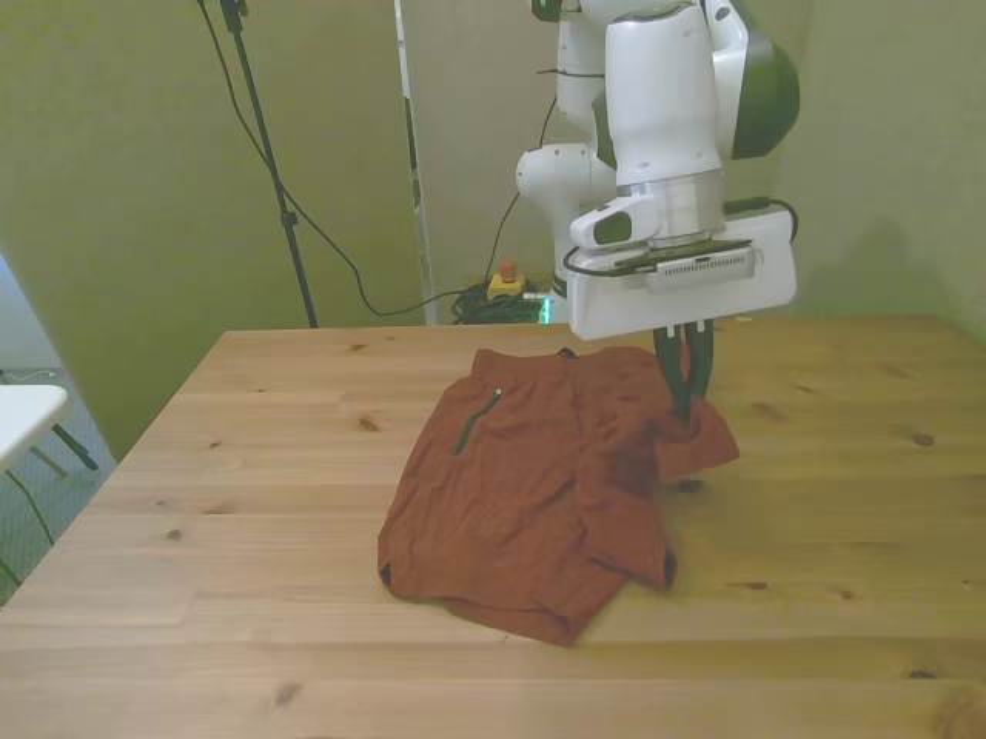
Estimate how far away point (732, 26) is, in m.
0.572
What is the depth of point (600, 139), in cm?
54.1
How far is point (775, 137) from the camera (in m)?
0.538
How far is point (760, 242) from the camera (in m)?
0.514
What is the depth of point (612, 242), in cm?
49.4
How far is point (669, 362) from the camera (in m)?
0.548
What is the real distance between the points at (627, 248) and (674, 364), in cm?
11.8
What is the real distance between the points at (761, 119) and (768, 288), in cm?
14.7
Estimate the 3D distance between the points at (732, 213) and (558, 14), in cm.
48.5
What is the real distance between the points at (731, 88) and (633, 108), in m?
0.118
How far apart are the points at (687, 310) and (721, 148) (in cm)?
15.5
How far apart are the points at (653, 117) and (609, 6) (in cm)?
28.2
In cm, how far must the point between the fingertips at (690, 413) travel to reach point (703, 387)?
3.2
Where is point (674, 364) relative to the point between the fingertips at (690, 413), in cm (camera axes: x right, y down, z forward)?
-2.4, -4.6, -2.6
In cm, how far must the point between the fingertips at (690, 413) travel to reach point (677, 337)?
8.1
